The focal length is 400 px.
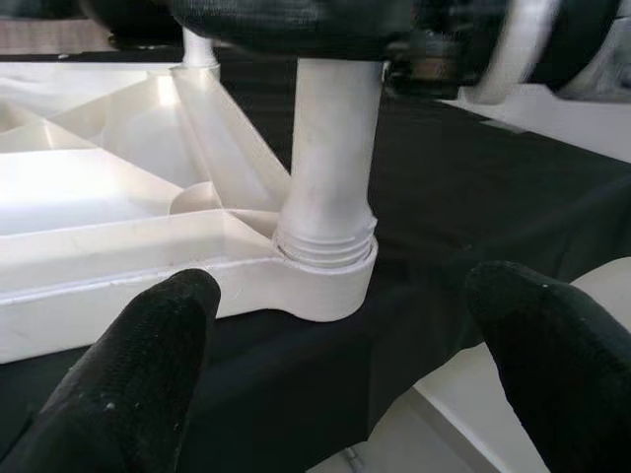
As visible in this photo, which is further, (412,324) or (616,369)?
(412,324)

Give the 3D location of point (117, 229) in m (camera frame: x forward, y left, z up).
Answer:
(0.210, 0.104, 0.003)

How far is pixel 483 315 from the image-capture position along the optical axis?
90 mm

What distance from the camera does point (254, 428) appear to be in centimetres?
22.9

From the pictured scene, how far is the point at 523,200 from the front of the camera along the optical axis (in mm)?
399

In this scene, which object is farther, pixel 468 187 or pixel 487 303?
pixel 468 187

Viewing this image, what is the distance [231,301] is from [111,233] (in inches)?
2.84

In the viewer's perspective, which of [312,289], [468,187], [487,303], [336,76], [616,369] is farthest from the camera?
[468,187]

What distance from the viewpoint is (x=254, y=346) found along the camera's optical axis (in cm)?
21.9

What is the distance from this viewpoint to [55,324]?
0.19m

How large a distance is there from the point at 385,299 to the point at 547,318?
0.19m

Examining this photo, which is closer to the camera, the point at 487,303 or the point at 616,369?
the point at 616,369

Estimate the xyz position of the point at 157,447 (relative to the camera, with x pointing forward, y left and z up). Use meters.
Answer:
(0.063, 0.025, -0.033)

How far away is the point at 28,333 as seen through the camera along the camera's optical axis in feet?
0.62

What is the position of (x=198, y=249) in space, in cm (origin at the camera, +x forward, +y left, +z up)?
(22.8, 6.7, -0.8)

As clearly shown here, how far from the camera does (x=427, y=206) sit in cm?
36.9

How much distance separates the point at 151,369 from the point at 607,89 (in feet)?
0.55

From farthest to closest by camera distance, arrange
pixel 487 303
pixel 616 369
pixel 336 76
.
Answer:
pixel 336 76, pixel 487 303, pixel 616 369

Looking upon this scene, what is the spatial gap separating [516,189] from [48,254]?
0.41 metres

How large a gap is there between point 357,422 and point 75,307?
20.0cm

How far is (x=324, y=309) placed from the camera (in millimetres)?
242

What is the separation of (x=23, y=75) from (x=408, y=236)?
45.4 cm

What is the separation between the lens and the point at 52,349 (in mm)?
200
